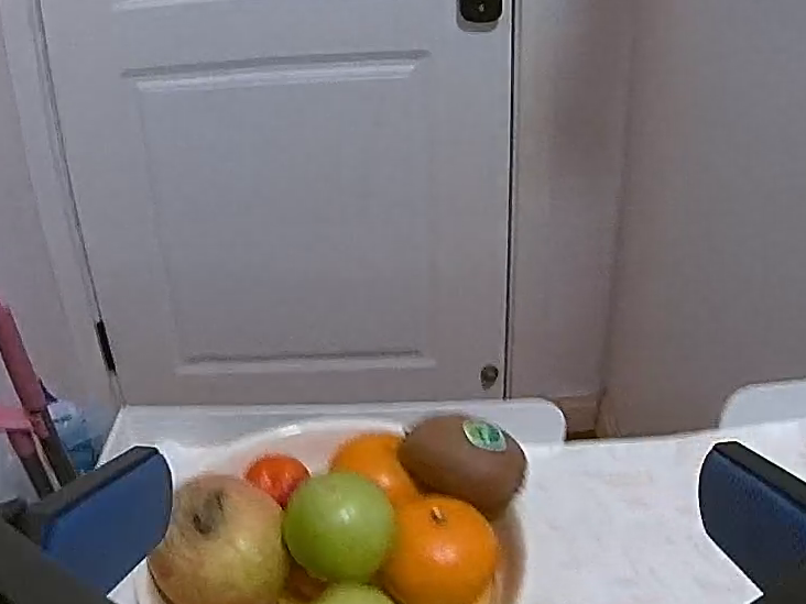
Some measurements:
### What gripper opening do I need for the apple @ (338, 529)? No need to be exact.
Approximately 5 centimetres.

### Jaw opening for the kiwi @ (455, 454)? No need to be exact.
Approximately 4 centimetres.

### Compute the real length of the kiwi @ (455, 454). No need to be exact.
Approximately 6 centimetres.

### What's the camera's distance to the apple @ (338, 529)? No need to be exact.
Approximately 34 centimetres.

